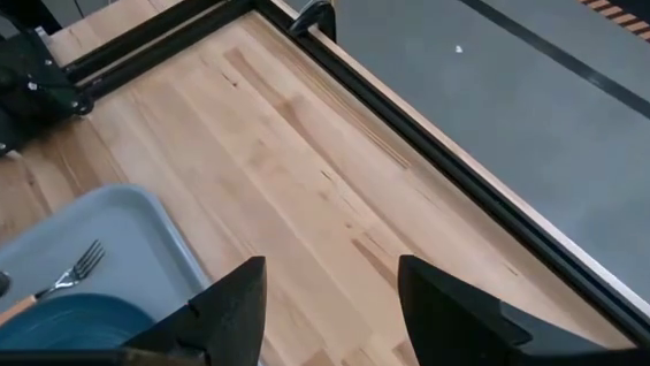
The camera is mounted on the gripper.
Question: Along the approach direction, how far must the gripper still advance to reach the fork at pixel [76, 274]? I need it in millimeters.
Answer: It's 281 mm.

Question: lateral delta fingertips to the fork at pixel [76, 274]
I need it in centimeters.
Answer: For the fork at pixel [76, 274]: 27 cm left.

